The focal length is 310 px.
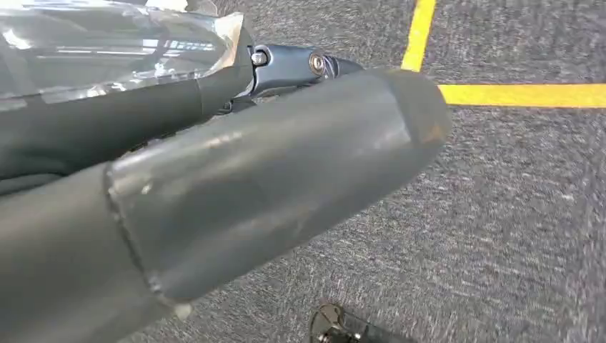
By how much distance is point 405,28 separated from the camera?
29.16 inches

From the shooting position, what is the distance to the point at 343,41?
814 millimetres

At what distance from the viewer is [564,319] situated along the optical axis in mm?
511

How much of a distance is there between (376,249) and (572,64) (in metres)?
0.517

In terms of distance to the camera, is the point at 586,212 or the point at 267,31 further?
the point at 267,31

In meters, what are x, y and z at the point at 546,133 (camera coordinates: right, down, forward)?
(0.441, -0.081, 0.571)

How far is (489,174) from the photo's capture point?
1.975ft

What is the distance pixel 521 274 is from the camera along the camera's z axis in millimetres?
549

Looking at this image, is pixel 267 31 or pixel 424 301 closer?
pixel 424 301

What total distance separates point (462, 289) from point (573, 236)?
207 mm

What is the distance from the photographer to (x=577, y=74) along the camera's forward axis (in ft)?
1.859

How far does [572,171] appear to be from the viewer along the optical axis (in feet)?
1.779

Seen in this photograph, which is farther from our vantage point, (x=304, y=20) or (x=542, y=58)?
(x=304, y=20)

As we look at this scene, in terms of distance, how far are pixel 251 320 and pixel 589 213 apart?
743 millimetres

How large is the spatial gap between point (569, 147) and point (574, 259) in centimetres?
19.8

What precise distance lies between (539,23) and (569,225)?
400mm

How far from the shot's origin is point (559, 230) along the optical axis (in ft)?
1.758

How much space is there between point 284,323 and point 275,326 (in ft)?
0.085

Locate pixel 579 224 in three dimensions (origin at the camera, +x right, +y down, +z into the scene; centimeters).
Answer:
(46.4, 8.2, 52.5)

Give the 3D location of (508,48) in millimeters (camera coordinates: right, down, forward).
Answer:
(408, -266, 628)

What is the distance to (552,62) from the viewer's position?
0.587m
